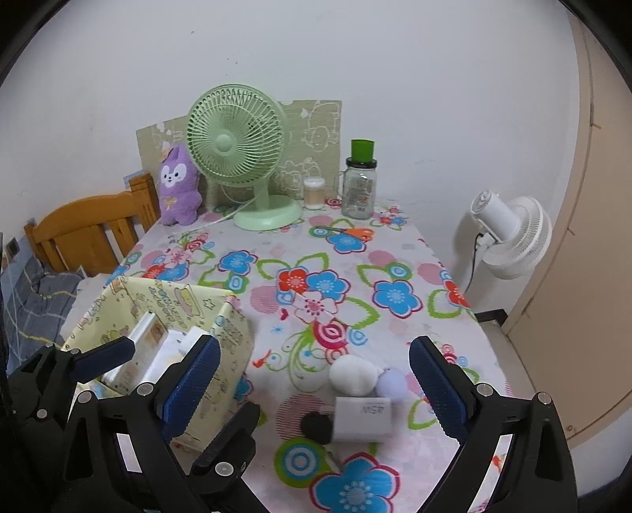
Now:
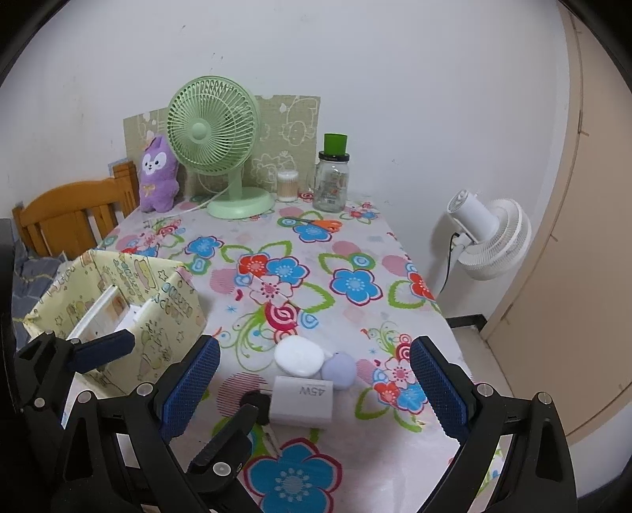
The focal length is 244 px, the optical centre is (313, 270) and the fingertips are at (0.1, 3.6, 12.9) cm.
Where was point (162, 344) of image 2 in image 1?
[220, 378]
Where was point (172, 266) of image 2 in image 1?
[220, 295]
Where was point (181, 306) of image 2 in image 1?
[233, 336]
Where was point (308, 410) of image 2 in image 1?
[366, 426]
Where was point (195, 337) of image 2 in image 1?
[245, 362]
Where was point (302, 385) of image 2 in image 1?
[363, 404]
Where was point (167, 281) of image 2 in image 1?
[219, 312]
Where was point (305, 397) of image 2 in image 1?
[365, 415]
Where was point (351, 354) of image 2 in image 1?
[400, 368]
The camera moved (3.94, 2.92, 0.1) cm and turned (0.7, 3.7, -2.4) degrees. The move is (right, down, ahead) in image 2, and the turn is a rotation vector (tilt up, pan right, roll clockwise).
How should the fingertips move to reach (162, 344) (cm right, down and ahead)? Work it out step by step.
In image 1: (220, 378)
Lens distortion: significant, but it mostly cancels in the depth
With the camera's turn undone = (220, 378) rotated by (-0.7, -3.7, 2.4) degrees = (196, 380)
Disparity in y = 380 - 344 = 36 px
Pixels from centre = 380 - 270 = 110 px
Depth = (focal length * move down - pixels from centre * move ahead) / disparity = (244 * 2.92 - 110 * 0.1) / 36 = (712.48 - 11) / 36 = 701.48 / 36 = 19.5 cm
Right of the camera ≈ -14.7 cm
Down from the camera ≈ 7.2 cm
Offset = (right, down, depth) - fingertips = (-14.7, 7.2, 19.5) - (0.1, 3.6, 12.9) = (-14.8, 3.6, 6.6) cm
Would the fingertips close on that exact spot? no
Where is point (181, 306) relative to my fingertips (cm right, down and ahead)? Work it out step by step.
In image 1: (233, 336)
Lens distortion: too large to triangulate
Depth by eye ≈ 22.7 cm
Right of the camera ≈ -14.0 cm
Down from the camera ≈ 3.8 cm
Offset = (right, down, depth) - fingertips = (-14.0, 3.8, 22.7) - (0.1, 3.6, 12.9) = (-14.1, 0.2, 9.8) cm
Would the fingertips close on that exact spot? no
